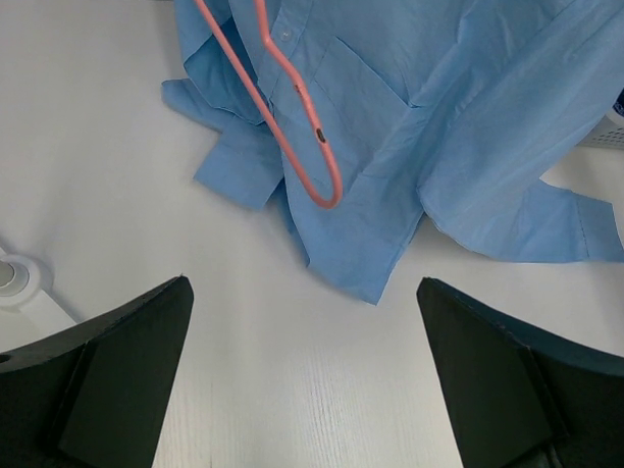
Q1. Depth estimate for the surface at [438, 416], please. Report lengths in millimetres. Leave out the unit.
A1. 451

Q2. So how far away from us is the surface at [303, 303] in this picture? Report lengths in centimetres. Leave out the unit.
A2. 46.9

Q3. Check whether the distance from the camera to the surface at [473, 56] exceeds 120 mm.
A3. Yes.

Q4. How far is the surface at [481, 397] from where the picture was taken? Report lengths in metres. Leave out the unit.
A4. 0.098

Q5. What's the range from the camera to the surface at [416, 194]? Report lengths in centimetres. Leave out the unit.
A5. 40.5

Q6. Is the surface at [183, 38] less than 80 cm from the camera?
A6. Yes.

